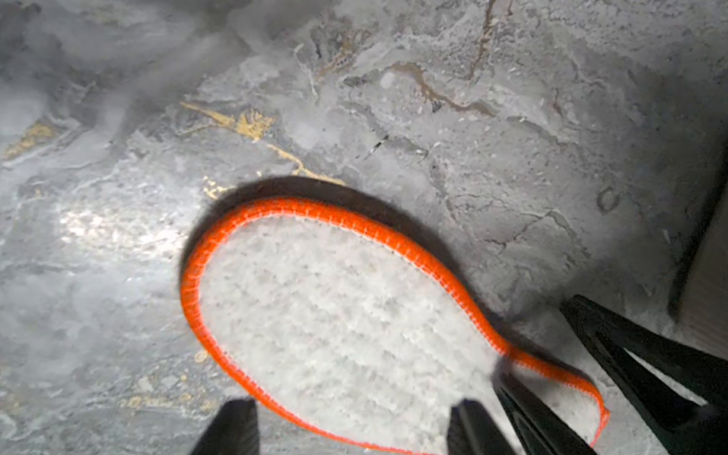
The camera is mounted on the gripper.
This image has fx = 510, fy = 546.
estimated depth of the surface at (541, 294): 9.1 in
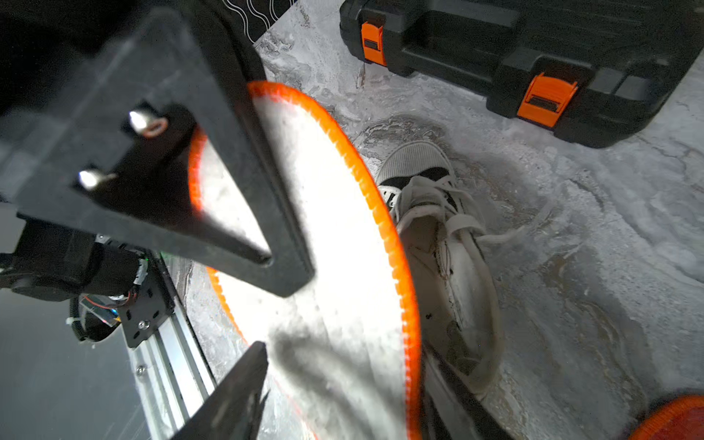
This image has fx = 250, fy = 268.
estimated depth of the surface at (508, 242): 9.7 in
